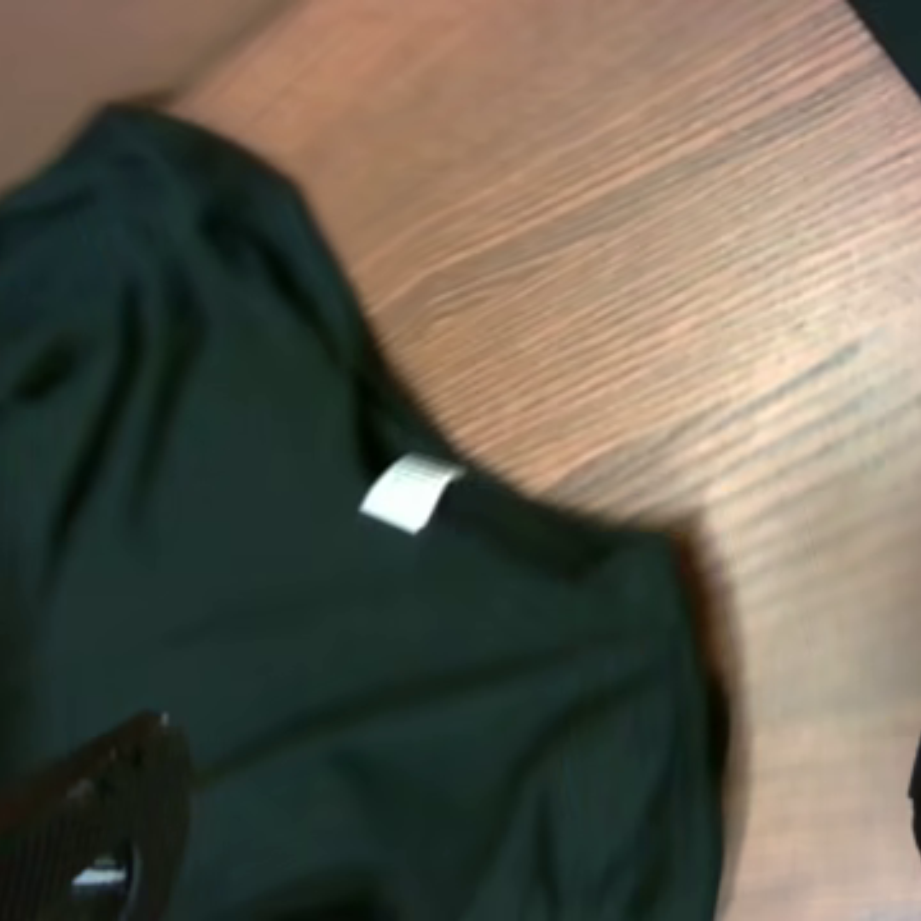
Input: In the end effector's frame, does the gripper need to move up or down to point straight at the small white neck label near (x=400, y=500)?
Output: down
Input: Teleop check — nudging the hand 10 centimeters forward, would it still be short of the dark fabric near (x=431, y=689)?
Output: yes
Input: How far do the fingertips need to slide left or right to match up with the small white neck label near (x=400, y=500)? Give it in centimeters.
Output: 6.2 centimeters left
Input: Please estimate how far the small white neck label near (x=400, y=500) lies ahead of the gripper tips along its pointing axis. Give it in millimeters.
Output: 226 millimeters
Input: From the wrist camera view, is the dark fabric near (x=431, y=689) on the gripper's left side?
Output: yes
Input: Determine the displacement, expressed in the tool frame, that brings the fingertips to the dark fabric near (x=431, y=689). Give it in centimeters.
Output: 5.3 centimeters left / 17.2 centimeters down / 21.6 centimeters forward
